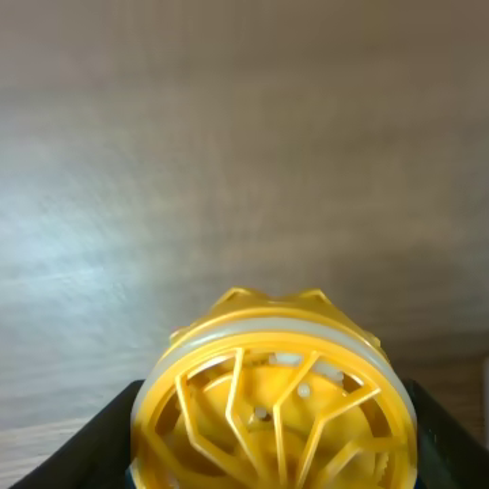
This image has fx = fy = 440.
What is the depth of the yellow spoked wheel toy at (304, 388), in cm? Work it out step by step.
Physical size ≈ 4.6 cm
Edges: (141, 388), (405, 388)
Apparent size = 405 - 141 = 264 px
Depth = focal length · physical size / apparent size = 440 · 4.6 / 264 = 7.7 cm
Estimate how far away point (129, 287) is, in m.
0.188
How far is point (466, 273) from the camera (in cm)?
18.3
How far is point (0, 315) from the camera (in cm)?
19.0
